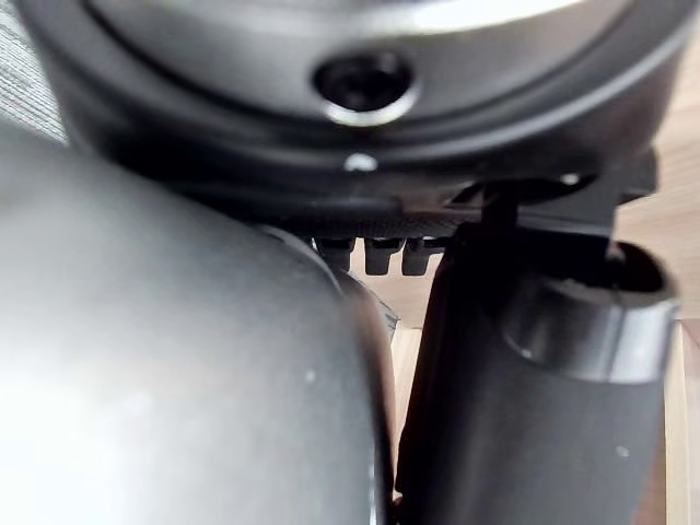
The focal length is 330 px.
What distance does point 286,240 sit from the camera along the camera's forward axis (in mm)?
73

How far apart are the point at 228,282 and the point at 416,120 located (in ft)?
0.124

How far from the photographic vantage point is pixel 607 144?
50 millimetres

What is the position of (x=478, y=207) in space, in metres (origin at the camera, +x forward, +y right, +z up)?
(0.062, 0.021, 0.014)

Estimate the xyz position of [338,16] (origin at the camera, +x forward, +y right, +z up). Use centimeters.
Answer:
(3.9, -0.3, 3.2)

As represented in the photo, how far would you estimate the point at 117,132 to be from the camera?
0.053 meters

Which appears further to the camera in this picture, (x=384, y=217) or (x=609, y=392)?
(x=384, y=217)

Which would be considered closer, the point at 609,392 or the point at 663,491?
the point at 609,392

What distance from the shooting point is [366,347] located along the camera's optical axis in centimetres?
7.1

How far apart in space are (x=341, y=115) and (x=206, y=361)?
0.132ft

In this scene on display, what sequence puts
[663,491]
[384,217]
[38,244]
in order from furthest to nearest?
[663,491] → [384,217] → [38,244]

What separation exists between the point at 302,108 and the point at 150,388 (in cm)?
4.2

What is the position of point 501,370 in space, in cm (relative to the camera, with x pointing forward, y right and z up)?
(4.9, 2.0, -1.3)

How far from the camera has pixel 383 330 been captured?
0.097 m

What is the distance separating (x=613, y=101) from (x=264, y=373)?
63 millimetres

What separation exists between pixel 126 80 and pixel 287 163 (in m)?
0.024

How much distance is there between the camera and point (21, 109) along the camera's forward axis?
0.428 metres

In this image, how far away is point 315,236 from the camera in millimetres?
85

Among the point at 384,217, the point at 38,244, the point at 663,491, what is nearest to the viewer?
the point at 38,244

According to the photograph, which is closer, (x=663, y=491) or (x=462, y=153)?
(x=462, y=153)

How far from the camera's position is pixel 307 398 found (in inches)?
2.15

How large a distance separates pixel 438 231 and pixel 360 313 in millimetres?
27

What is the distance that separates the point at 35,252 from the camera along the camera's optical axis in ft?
0.126
